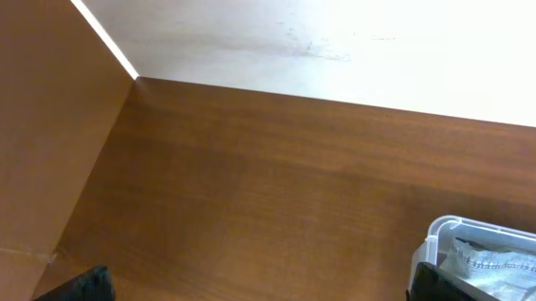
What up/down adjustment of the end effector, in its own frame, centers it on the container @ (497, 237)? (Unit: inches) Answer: Down by 6.5 in
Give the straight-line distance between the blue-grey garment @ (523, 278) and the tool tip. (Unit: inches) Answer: 17.1 in
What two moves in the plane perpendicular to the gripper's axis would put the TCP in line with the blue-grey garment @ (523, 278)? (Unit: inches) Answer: Right by 12.4 in, down by 8.3 in
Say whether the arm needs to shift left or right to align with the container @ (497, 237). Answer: Right
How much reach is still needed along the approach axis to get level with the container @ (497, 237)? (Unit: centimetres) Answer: 23.1 cm
